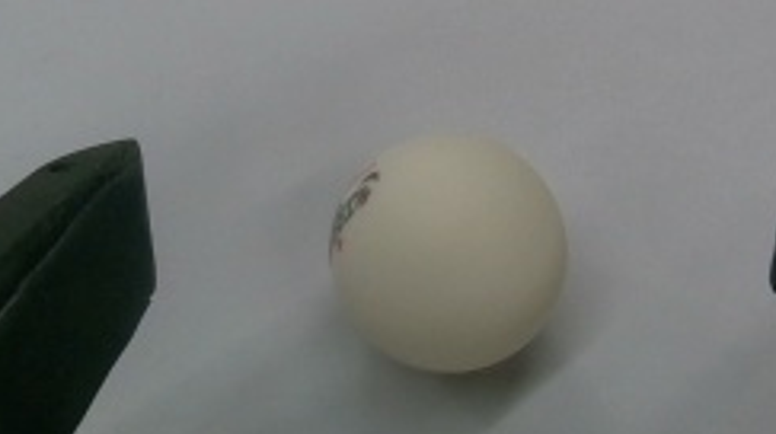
Looking at this photo, what's the depth of the white ball near (445,228) in mm? Tell me briefly. Maybe 104mm.
What's the grasp width for the white ball near (445,228) in mm? Tell me briefly. 37mm, roughly.
